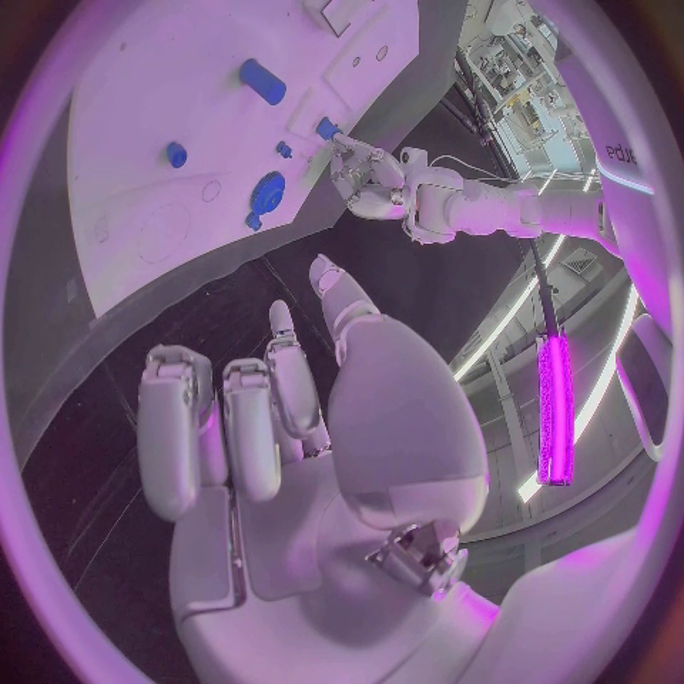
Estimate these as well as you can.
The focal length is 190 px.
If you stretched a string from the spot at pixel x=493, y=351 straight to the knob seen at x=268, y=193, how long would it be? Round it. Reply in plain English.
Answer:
As the crow flies, the spot at pixel x=493, y=351 to the knob seen at x=268, y=193 is 288 cm.
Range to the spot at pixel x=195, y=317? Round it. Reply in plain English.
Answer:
The distance from the camera to the spot at pixel x=195, y=317 is 68 cm.
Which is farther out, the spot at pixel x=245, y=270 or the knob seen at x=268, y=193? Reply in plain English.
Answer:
Comparing the spot at pixel x=245, y=270 with the knob seen at x=268, y=193, the object at greater depth is the spot at pixel x=245, y=270.
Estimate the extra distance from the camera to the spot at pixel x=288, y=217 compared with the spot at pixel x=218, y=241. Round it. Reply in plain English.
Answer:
The extra depth of the spot at pixel x=288, y=217 over the spot at pixel x=218, y=241 is 15 cm.
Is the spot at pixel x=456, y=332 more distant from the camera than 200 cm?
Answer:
nope
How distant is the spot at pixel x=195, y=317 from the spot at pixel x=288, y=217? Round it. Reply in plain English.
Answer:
From the spot at pixel x=288, y=217 to the spot at pixel x=195, y=317 it is 57 cm.
